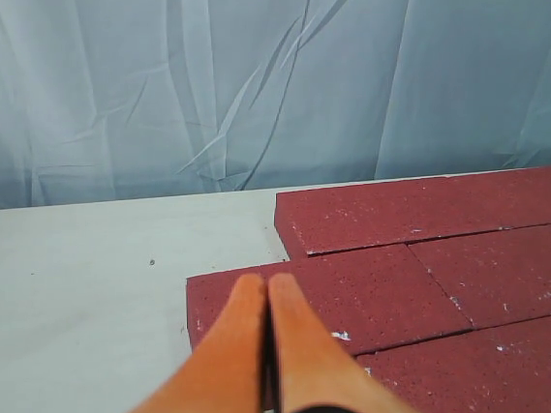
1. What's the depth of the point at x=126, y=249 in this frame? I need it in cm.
55.4cm
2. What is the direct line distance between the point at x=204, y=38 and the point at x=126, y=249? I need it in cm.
27.1cm
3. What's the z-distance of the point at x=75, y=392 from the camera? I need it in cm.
40.2cm
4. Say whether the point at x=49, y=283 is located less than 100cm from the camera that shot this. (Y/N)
Y
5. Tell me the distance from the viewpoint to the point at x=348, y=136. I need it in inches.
27.4in
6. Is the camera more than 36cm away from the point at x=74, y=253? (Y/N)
Y
